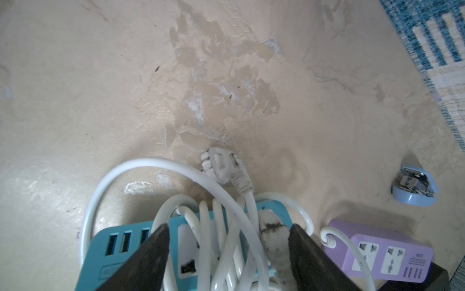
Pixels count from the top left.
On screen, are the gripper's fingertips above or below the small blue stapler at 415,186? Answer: below
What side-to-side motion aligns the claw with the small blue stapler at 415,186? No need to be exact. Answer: right by 10 inches
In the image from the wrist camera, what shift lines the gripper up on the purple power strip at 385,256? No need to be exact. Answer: right by 8 inches, then down by 5 inches
